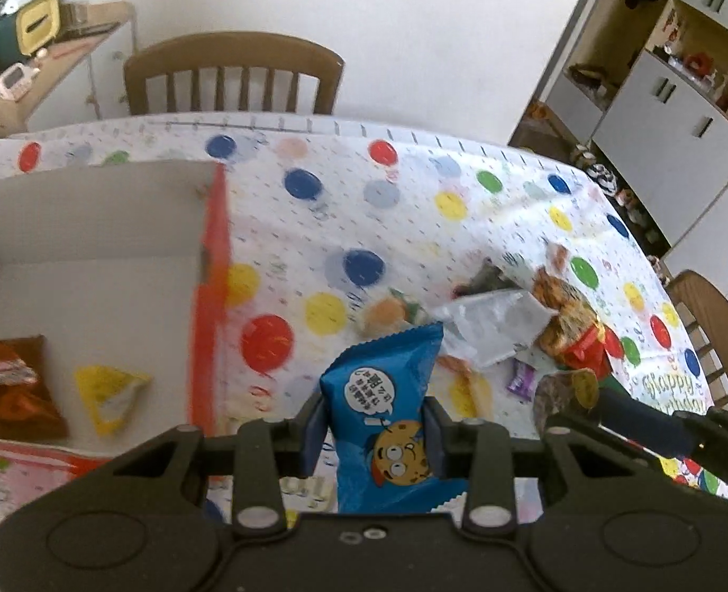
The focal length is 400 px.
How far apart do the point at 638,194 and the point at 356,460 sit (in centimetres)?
247.9

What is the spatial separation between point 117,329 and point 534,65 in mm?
1337

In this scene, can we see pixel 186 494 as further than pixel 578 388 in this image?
No

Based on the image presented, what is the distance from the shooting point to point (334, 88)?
707 mm

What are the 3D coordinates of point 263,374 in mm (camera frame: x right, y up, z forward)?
(-78, -60, 294)

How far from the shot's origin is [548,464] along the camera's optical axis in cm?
7.6

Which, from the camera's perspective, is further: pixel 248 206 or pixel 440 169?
pixel 440 169

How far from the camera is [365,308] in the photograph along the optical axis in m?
0.348

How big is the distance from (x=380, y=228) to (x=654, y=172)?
219.0cm

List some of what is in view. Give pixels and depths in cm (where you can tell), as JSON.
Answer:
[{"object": "blue cookie packet", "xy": [384, 406], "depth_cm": 13.0}, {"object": "yellow packet", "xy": [109, 396], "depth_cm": 22.6}, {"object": "brown snack bag", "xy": [11, 387]}, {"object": "small purple sweet", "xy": [521, 380], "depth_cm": 33.0}, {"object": "silver packet", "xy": [494, 326], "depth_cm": 32.0}, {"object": "red box", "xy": [92, 279], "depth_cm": 30.2}]

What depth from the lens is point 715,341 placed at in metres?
0.498

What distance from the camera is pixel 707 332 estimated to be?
1.676ft

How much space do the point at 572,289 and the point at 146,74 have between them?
2.631 feet

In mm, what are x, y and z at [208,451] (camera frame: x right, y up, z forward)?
(-40, -39, 90)

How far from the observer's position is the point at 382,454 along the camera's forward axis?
0.125m

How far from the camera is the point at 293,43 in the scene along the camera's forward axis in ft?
2.095

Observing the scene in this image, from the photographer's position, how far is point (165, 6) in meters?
0.749

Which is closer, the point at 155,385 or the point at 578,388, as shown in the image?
the point at 578,388
